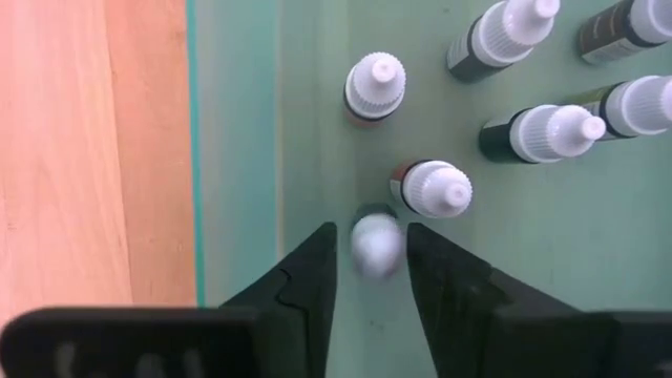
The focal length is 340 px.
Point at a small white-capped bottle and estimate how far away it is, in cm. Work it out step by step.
Pixel: (376, 242)
Opposite edges: (377, 212), (377, 278)
Apparent size = 278 − 212 = 66 px
True size ≈ 2.0 cm
Depth = focal length × true size ÷ apparent size = 340 × 2.0 ÷ 66 = 10.3 cm
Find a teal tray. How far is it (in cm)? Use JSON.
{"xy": [236, 158], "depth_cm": 13.0}
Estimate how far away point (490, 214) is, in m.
0.131
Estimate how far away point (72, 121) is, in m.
0.129
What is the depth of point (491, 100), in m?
0.129
